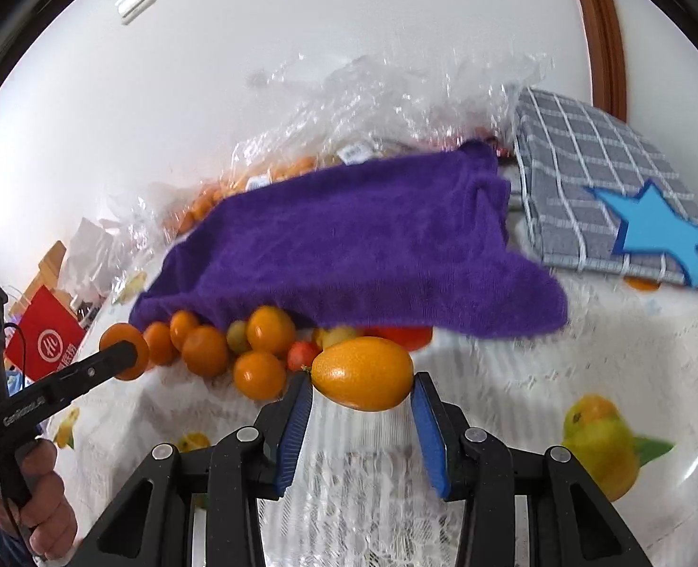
point column 209, row 365 distance from viewpoint: 0.187 m.
viewer distance to point column 148, row 316: 0.243 m.
distance point column 148, row 316 to point column 209, row 365: 0.120 m.
camera depth of point column 164, row 437: 0.165 m.
point column 500, row 298 z distance from camera: 0.143 m.
point column 543, row 431 depth estimate: 0.108 m.
point column 164, row 437 → point column 524, row 114 length: 0.482 m.
lens-to-point column 524, row 114 distance: 0.260 m.
